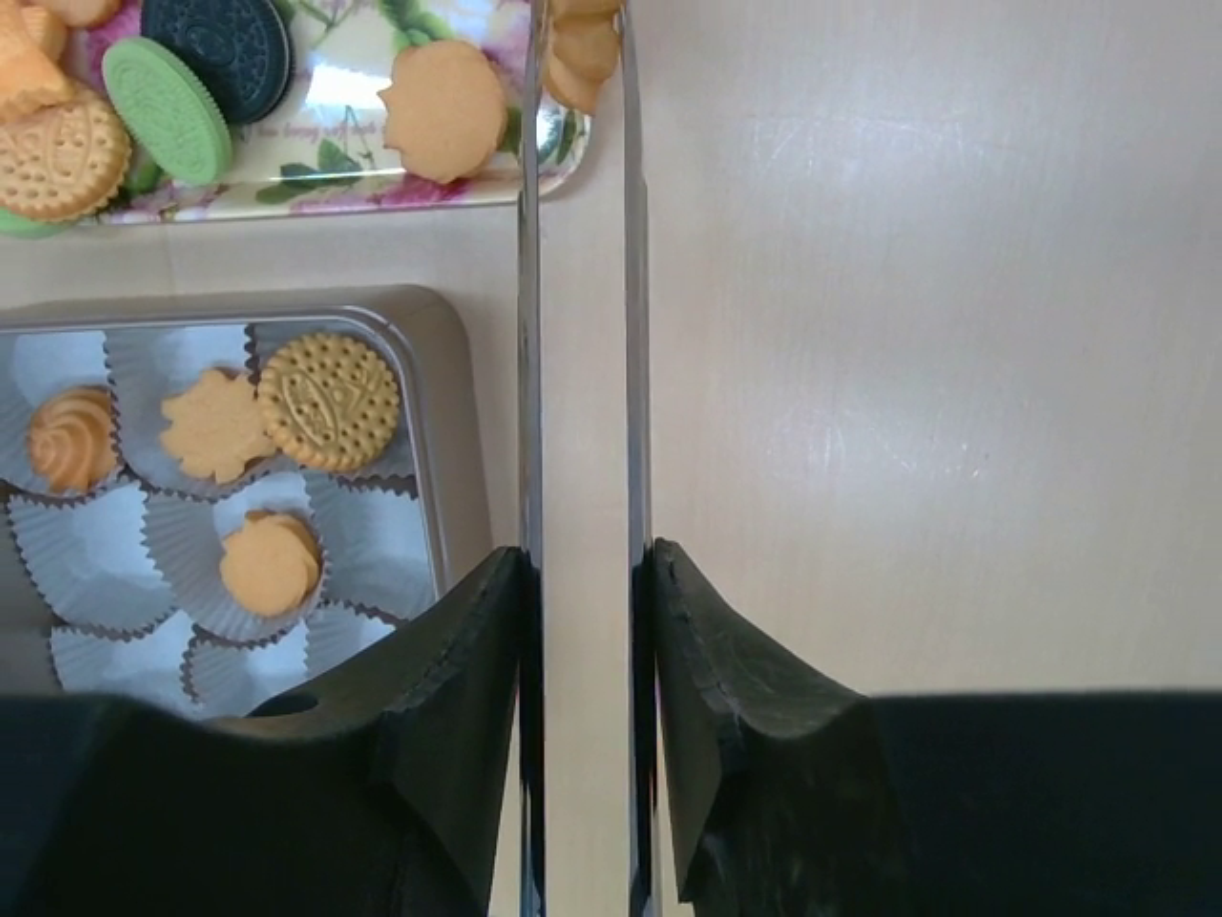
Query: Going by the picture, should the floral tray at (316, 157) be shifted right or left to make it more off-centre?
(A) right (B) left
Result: B
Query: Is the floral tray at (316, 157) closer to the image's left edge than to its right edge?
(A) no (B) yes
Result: B
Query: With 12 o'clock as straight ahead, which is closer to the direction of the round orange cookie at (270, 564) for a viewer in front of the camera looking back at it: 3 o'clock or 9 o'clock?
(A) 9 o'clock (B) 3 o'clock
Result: B
